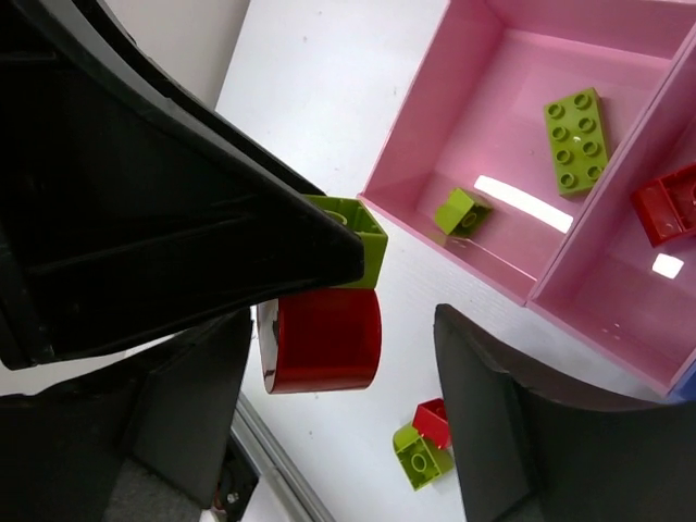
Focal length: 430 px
Q: Please report the distance between the lens and point (325, 442). Give it in millimeters. Roughly is fine.
A: 427 millimeters
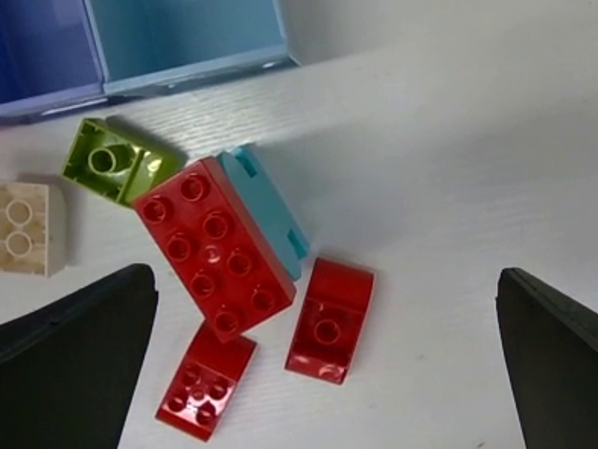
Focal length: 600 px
Q: Please report the distance between the lens and point (222, 52). Give it in millimeters. Roughly is fine.
A: 299 millimeters
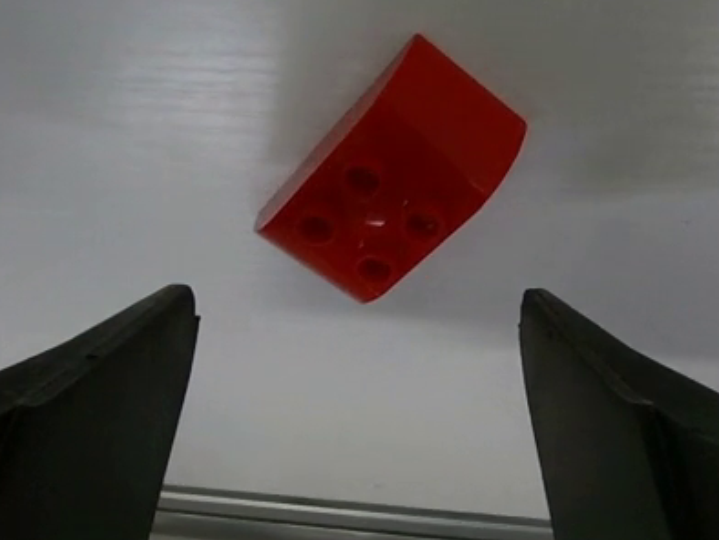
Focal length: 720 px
Q: Please report the distance between the lens and point (433, 93). Give it in millimeters. Roughly is fine.
A: 142 millimeters
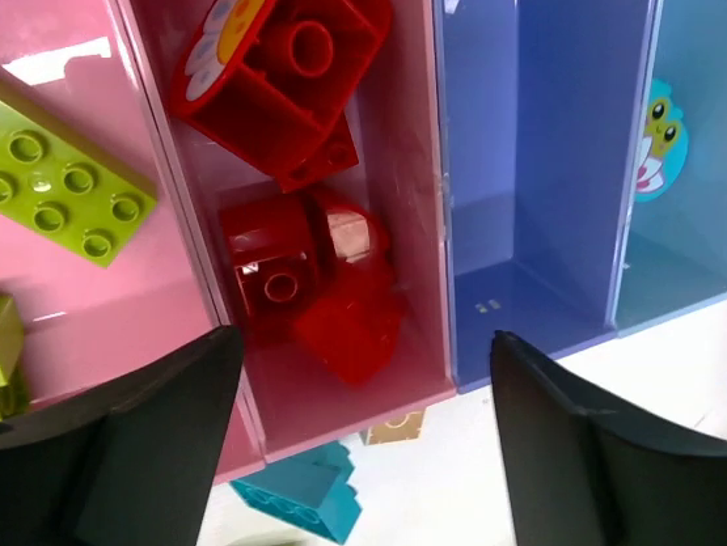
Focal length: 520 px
Q: Please report the distance between the lens and point (298, 270). Give it in millimeters. Roughly is fine.
A: 184 millimeters
